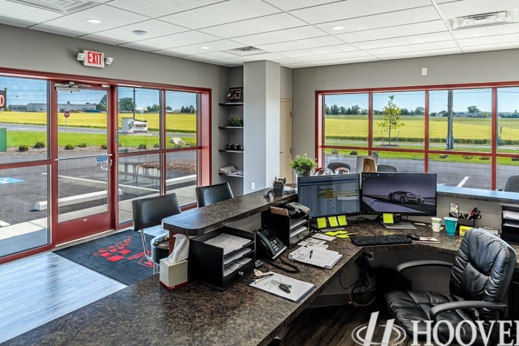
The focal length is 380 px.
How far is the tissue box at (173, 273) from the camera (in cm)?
203.1
